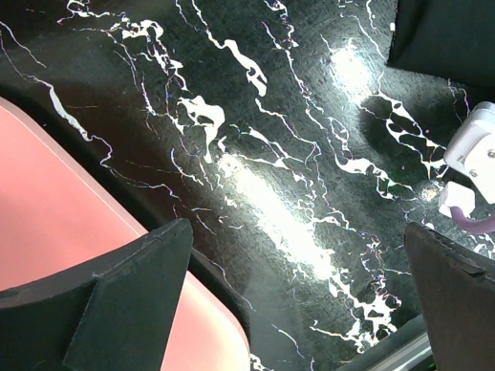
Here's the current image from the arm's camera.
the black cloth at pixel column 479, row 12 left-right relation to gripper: right
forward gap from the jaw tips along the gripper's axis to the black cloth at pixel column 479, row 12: 235 mm
